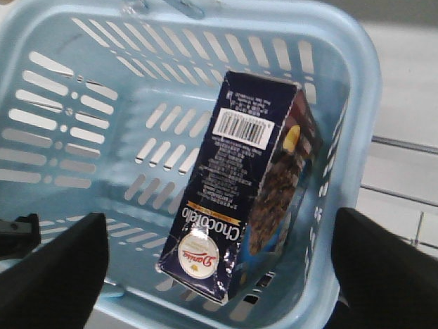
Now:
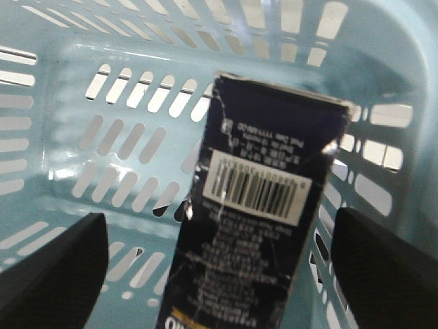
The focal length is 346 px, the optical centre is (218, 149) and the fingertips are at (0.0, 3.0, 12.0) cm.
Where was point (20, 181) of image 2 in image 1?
[89, 181]
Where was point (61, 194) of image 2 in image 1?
[115, 197]
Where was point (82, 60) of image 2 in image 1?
[148, 100]
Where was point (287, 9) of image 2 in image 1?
[278, 49]
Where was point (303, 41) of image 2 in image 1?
[296, 78]
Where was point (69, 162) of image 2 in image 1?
[125, 172]
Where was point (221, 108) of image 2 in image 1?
[227, 85]
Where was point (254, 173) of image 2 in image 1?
[242, 118]
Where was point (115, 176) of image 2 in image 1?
[158, 184]
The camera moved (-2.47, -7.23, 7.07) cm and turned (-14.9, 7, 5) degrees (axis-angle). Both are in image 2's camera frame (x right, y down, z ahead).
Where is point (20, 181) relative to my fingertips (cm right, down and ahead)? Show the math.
Same point in image 1: (89, 181)
Lens distortion: small
Corrected for the turn = (89, 181) rotated by (14.9, -7, -5) degrees = (37, 104)
Parallax in y = 104 - 181 = -77 px
Pixels from centre = 104 - 149 = -45 px
Depth = (focal length * move down - pixels from centre * move ahead) / parallax = (346 * (-7.23) - (-45) * 7.07) / (-77) = (-2501.58 - (-318.15)) / (-77) = -2183.43 / (-77) = 28.4 cm
Right of the camera ~ -16.1 cm
Down from the camera ~ 2.6 cm
From the fingertips = (right, down, depth) - fingertips = (-16.1, 2.6, 28.4) - (0.0, 3.0, 12.0) = (-16.1, -0.4, 16.4) cm
If I closed now, would that point be between the fingertips? no
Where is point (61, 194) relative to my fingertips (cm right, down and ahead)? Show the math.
Same point in image 1: (115, 197)
Lens distortion: small
Corrected for the turn = (115, 197) rotated by (14.9, -7, -5) degrees = (68, 118)
Parallax in y = 118 - 194 = -76 px
Pixels from centre = 118 - 149 = -31 px
Depth = (focal length * move down - pixels from centre * move ahead) / parallax = (346 * (-7.23) - (-31) * 7.07) / (-76) = (-2501.58 - (-219.17)) / (-76) = -2282.41 / (-76) = 30.0 cm
Right of the camera = (x - centre x) * depth / focal length = (61 - 218) * 30.0 / 346 = -13.6 cm
Down from the camera = (y - centre y) * depth / focal length = (194 - 149) * 30.0 / 346 = 3.9 cm
From the fingertips = (right, down, depth) - fingertips = (-13.6, 3.9, 30.0) - (0.0, 3.0, 12.0) = (-13.6, 0.9, 18.0) cm
If I closed now, would that point be between the fingertips? no
